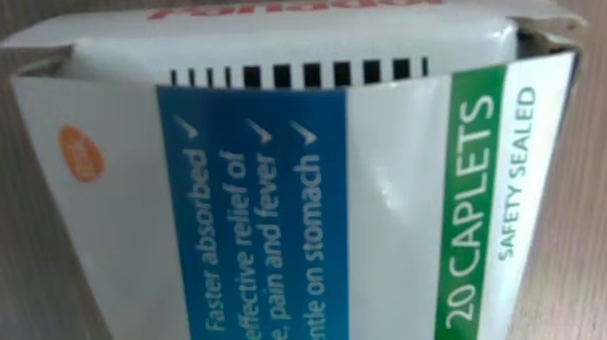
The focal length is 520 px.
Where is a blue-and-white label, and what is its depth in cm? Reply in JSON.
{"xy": [256, 154], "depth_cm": 4.7}
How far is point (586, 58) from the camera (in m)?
0.122
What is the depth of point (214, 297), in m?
0.053
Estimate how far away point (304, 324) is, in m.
0.054
